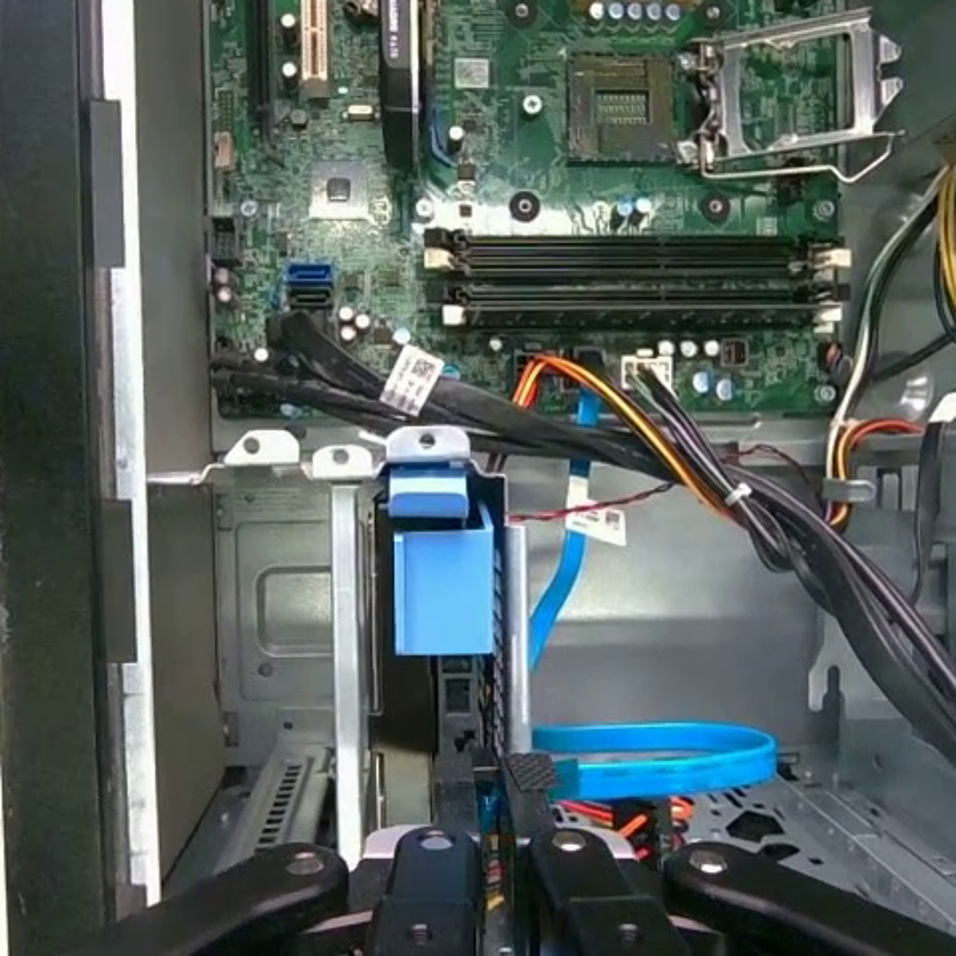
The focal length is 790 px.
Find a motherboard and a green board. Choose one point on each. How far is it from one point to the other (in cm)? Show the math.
Motherboard: at (453, 178), depth ≈ 30.2 cm
Green board: at (267, 180), depth ≈ 29.8 cm
Gap across the image ≈ 7.0 cm
Depth gap = 30.2 − 29.8 = 0.4 cm
Straight-line distance = √(gap across the image² + depth gap²) = √(7.0² + 0.4²) = 7.0 cm
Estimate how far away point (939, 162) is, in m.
0.297
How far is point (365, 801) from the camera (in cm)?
17.2
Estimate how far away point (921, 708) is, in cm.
20.5
